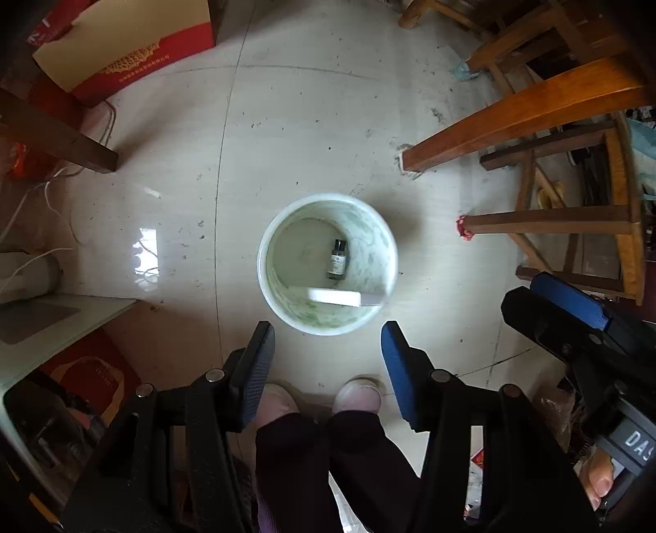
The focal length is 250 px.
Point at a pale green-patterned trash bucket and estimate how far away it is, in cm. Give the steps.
Position in the image: (391, 254)
Opposite edges: (327, 193), (327, 336)
Size in pixels = 336 - 193 = 143 px
Actual size: about 18.1 cm
Depth = focal length * actual size / size in pixels = 250 * 18.1 / 143 = 31.6 cm
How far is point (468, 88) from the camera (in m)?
0.543
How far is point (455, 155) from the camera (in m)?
0.373
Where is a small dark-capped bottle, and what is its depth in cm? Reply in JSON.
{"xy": [338, 259], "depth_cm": 45.6}
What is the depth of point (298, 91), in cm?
44.2
